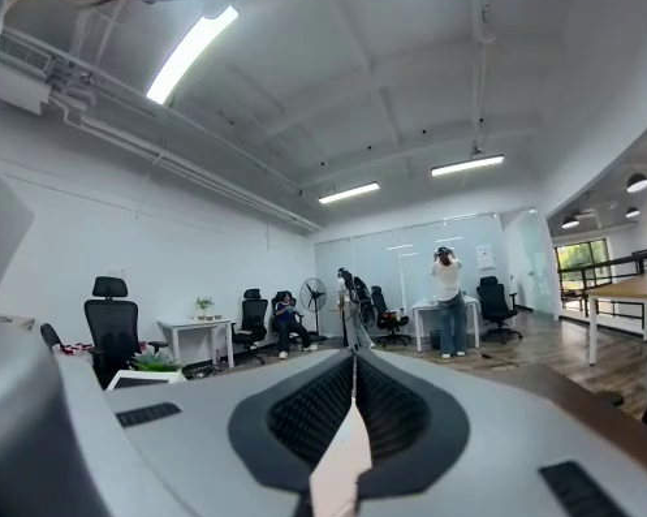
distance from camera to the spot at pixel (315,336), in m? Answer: About 4.382 m
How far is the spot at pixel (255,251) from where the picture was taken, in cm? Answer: About 407.1 cm
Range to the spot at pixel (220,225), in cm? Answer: About 351.8 cm
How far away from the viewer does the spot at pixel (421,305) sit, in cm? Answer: About 305.4 cm
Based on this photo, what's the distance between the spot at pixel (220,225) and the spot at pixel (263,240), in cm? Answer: About 98.7 cm
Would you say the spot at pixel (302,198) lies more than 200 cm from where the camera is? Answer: Yes
